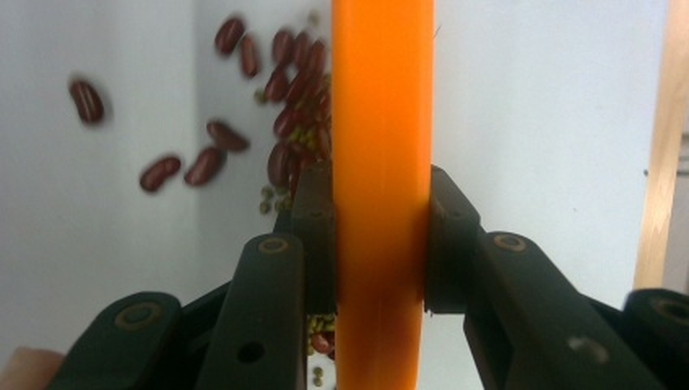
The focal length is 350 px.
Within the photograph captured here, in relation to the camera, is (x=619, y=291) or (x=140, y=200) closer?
(x=140, y=200)

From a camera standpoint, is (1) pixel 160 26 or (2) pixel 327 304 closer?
(2) pixel 327 304

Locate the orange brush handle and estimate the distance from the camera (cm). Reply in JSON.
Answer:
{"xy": [382, 122], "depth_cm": 6.3}

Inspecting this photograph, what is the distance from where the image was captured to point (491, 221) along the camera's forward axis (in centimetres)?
20.2

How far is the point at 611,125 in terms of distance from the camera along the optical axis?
0.804 ft

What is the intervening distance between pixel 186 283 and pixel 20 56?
0.282 feet

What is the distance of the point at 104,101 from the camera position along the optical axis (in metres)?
0.11

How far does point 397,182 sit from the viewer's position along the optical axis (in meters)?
0.06

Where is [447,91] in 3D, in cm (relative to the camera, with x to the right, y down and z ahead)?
(5.1, -5.1, 17.4)

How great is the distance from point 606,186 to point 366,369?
0.856 feet

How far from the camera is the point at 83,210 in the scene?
11.3cm

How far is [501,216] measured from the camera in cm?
20.5

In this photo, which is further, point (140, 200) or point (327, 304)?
point (140, 200)

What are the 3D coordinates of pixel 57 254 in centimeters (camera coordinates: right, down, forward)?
(-9.1, 1.9, 11.2)

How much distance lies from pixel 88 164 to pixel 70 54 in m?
0.03

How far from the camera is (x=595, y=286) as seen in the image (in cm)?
26.7

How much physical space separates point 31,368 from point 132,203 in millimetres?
60

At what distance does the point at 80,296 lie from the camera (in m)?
0.12
